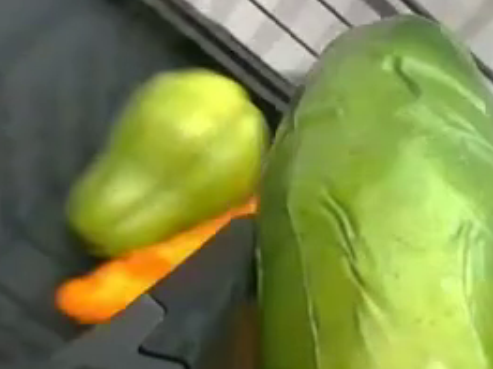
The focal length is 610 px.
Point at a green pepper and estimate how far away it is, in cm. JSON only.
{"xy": [167, 177], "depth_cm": 27.7}
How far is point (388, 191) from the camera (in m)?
0.08
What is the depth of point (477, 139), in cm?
9.3
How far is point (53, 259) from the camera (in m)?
0.29
